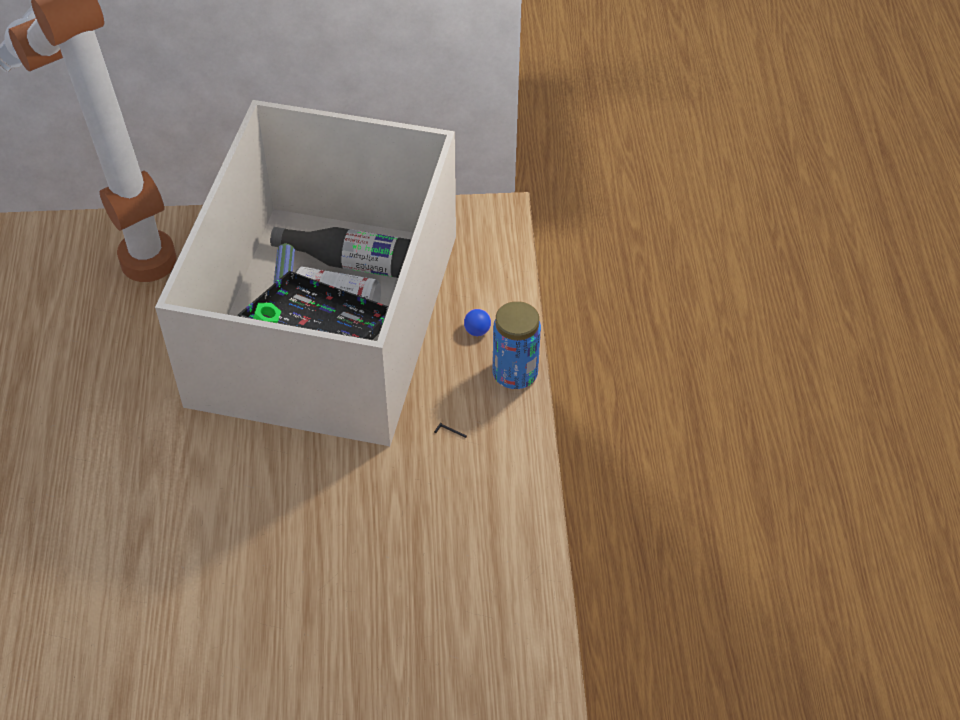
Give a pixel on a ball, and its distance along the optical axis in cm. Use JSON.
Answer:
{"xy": [477, 322], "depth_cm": 201.6}

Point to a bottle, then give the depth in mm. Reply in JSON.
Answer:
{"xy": [348, 248], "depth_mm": 2074}

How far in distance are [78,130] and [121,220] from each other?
603mm

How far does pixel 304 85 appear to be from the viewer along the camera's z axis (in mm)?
2463

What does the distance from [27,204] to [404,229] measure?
0.892 m

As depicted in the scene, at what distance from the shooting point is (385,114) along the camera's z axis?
8.294 ft

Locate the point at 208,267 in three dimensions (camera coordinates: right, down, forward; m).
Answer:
(-0.376, -0.128, 1.941)

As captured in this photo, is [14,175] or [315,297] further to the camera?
[14,175]

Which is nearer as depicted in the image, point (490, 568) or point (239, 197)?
point (490, 568)

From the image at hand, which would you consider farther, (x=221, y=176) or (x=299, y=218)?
(x=299, y=218)

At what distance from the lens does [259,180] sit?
6.887 feet

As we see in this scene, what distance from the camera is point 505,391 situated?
198.6cm

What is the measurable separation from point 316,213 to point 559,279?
46.47 inches

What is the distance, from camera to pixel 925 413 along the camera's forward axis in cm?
304.7

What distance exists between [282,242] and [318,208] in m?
0.100

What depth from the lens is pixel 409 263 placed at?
1.839 metres

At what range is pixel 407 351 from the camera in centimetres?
193.0

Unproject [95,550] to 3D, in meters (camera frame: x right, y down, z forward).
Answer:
(-0.501, 0.248, 1.826)

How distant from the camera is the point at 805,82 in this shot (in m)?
3.698
